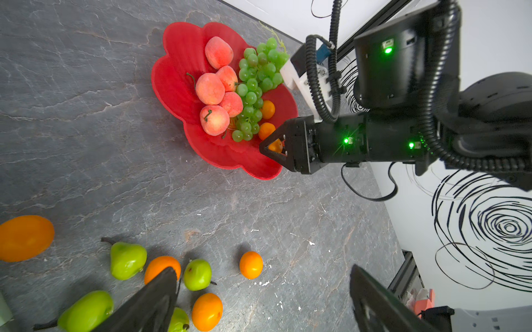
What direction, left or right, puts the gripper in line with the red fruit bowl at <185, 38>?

left

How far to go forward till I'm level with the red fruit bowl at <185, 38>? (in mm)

256 mm

